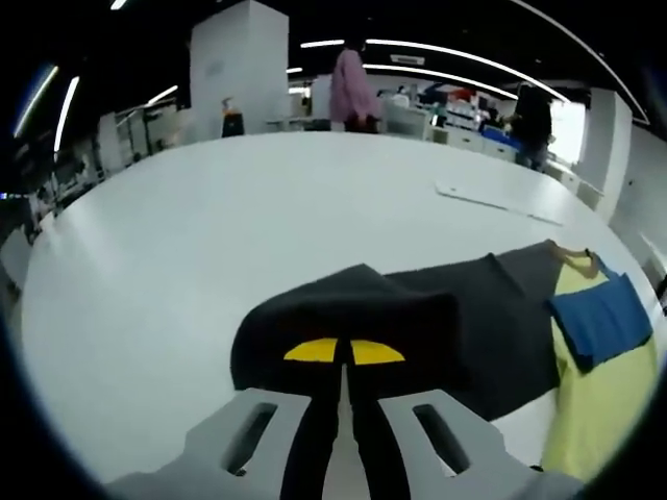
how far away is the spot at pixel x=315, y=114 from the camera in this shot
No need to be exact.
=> around 196 centimeters
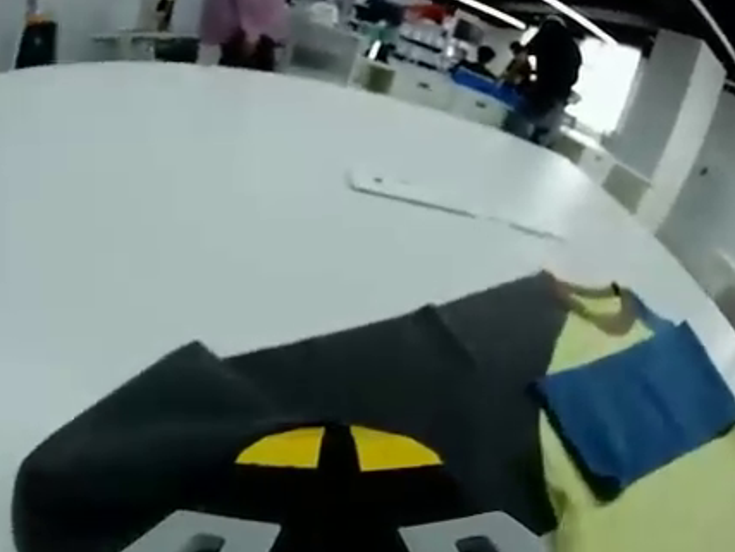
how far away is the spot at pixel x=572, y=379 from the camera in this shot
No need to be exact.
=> around 20 centimeters
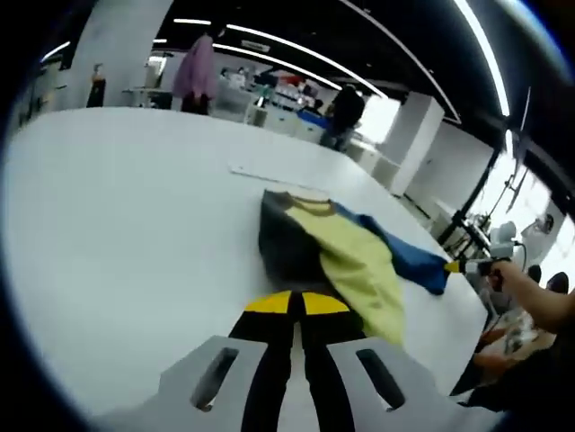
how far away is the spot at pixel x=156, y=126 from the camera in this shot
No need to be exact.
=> around 49 centimeters
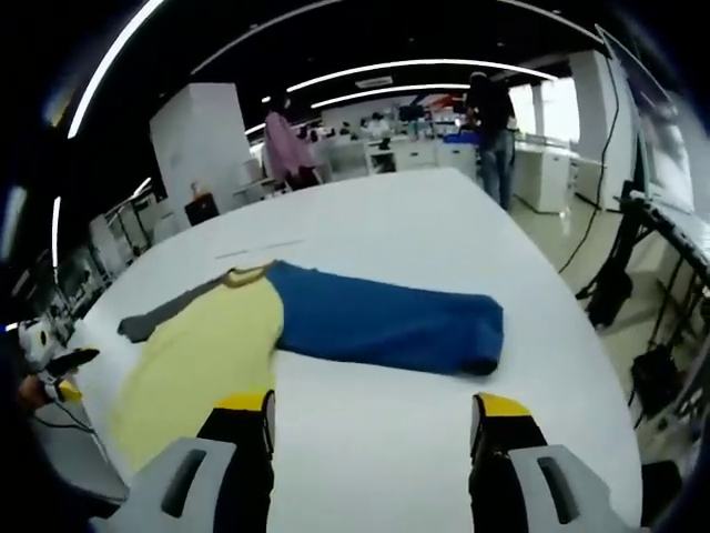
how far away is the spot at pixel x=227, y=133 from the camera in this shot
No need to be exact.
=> around 235 centimeters
